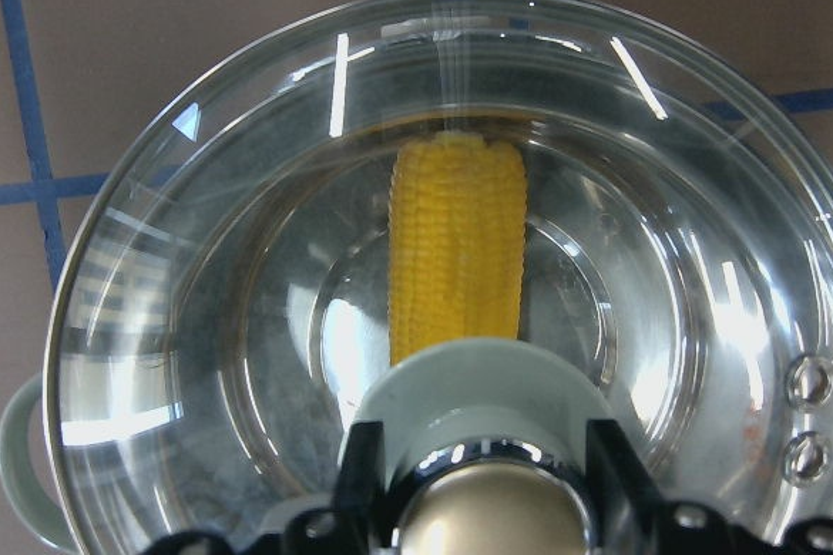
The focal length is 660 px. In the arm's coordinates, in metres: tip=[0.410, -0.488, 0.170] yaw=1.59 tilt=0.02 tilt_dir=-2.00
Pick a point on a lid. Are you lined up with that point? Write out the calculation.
Lid: pixel (702, 276)
Going straight down, the gripper lands at: (484, 456)
Offset right in the image ≈ 0.089 m
Offset up in the image ≈ 0.025 m
Image right, in the arm's axes = (cos(yaw), sin(yaw)) = (cos(1.59), sin(1.59)) = (-0.019, 1.000)
Image up, in the arm's axes = (-sin(yaw), cos(yaw)) = (-1.000, -0.019)
Move = offset right × image right + offset up × image up = 0.089 × (-0.019, 1.000) + 0.025 × (-1.000, -0.019) = (-0.027, 0.089) m
New position = tip + move = (0.410, -0.488) + (-0.027, 0.089) = (0.383, -0.399) m
Length of the move = √((-0.027)² + 0.089²) = 0.093 m
Lined up (within 0.02 m)? 0.093 ≥ 0.02, so no
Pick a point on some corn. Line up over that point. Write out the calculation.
Corn: pixel (457, 188)
Going straight down, the gripper lands at: (484, 456)
Offset right in the image ≈ -0.005 m
Offset up in the image ≈ 0.061 m
Image right, in the arm's axes = (cos(yaw), sin(yaw)) = (cos(1.59), sin(1.59)) = (-0.019, 1.000)
Image up, in the arm's axes = (-sin(yaw), cos(yaw)) = (-1.000, -0.019)
Move = offset right × image right + offset up × image up = -0.005 × (-0.019, 1.000) + 0.061 × (-1.000, -0.019) = (-0.061, -0.006) m
New position = tip + move = (0.410, -0.488) + (-0.061, -0.006) = (0.349, -0.494) m
Length of the move = √((-0.061)² + (-0.006)²) = 0.061 m
Lined up before the move (within 0.02 m)? 0.061 ≥ 0.02, so no
